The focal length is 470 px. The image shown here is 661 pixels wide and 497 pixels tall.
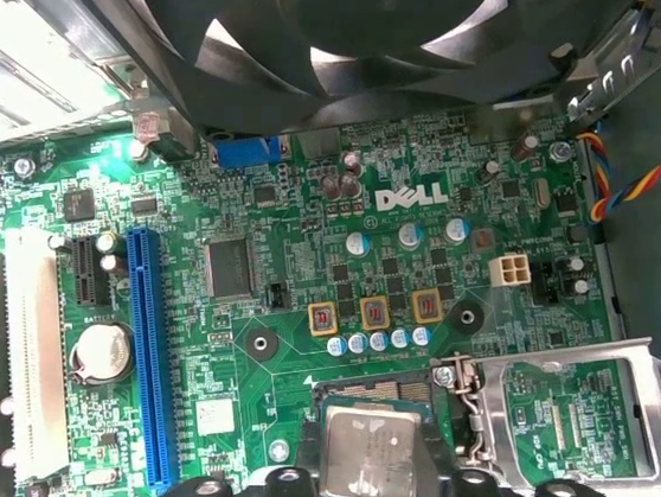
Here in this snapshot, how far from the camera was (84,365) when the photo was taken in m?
0.17

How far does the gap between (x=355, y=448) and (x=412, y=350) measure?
0.04 m

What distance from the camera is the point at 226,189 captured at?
17.9cm

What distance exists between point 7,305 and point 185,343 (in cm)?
6.8

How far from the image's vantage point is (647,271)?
152mm

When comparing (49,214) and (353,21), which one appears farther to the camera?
(49,214)

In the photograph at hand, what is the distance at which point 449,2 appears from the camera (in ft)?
0.27

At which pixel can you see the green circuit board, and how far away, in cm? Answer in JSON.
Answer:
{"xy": [315, 271], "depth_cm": 17.2}

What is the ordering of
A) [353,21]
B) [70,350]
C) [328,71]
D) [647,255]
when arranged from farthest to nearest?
[70,350] → [647,255] → [328,71] → [353,21]

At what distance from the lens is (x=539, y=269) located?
16.1 centimetres

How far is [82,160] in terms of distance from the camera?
0.18 m

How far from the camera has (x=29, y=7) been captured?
11.9 centimetres

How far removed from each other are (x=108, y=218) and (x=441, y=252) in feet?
0.41

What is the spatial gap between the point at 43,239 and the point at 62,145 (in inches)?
1.56

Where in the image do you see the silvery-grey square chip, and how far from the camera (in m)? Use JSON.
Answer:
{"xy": [370, 453], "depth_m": 0.154}

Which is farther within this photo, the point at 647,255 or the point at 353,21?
the point at 647,255

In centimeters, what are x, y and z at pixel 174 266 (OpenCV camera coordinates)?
(-5.8, 0.7, 17.6)

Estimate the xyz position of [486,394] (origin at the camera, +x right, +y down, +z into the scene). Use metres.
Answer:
(0.053, 0.050, 0.157)

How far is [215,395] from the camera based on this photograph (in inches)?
6.62
